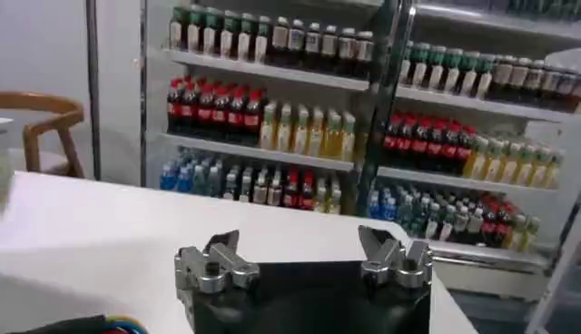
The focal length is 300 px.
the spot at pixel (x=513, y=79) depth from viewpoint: 129.0cm.
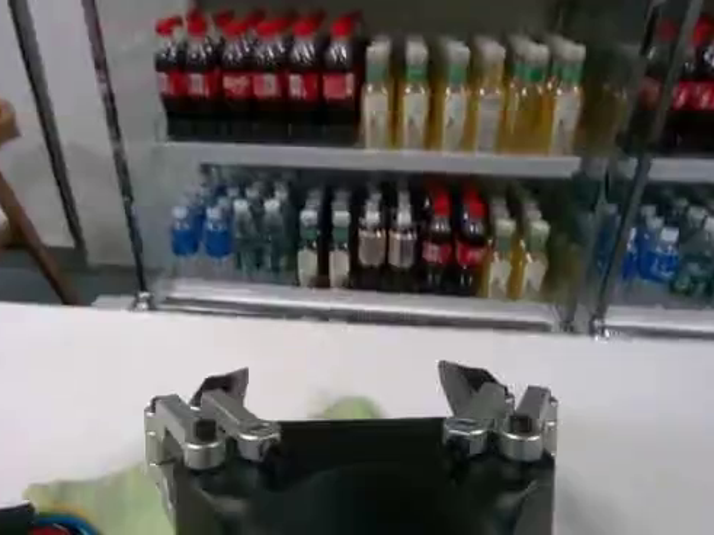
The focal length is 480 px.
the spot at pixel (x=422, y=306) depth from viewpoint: 108.1cm.
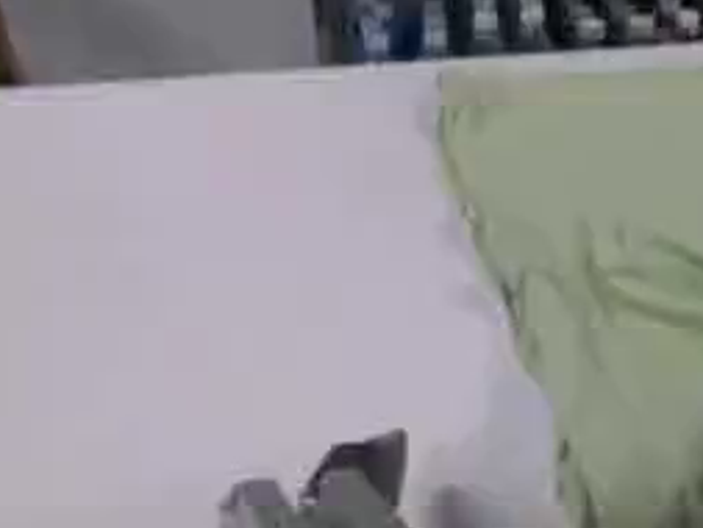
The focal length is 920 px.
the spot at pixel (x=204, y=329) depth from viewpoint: 31.6cm.
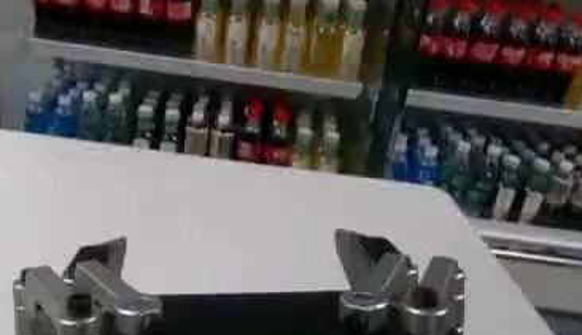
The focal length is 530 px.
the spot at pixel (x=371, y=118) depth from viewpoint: 130.1cm.
